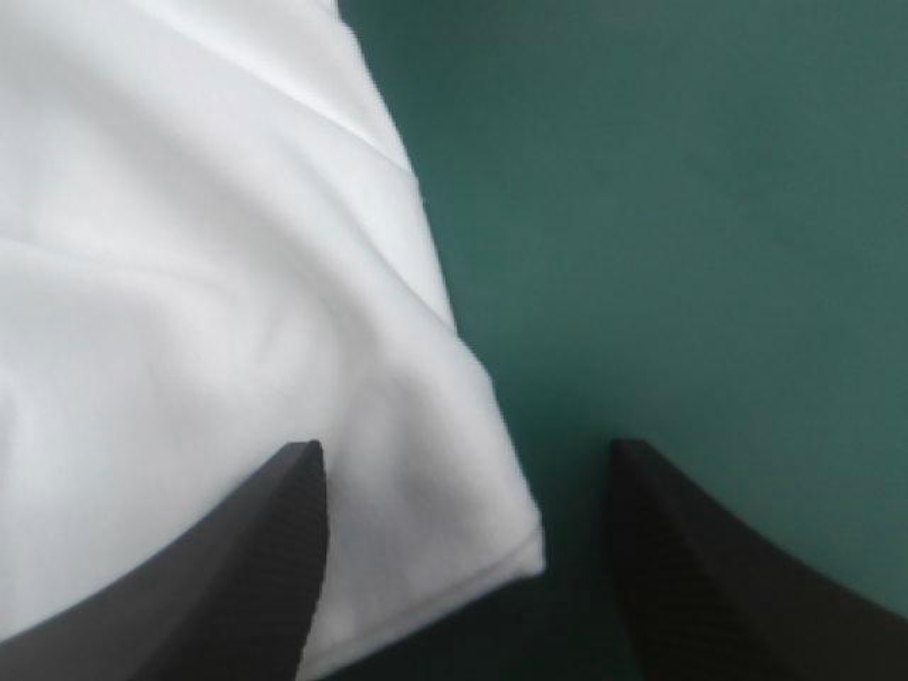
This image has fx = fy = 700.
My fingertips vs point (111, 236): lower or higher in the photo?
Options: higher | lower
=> lower
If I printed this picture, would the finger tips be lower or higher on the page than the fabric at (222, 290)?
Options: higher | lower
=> lower
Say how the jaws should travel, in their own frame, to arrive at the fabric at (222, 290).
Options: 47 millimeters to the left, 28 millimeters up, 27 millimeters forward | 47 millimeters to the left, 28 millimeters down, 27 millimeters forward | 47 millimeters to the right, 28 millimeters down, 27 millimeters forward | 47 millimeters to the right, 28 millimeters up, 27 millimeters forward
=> 47 millimeters to the left, 28 millimeters up, 27 millimeters forward
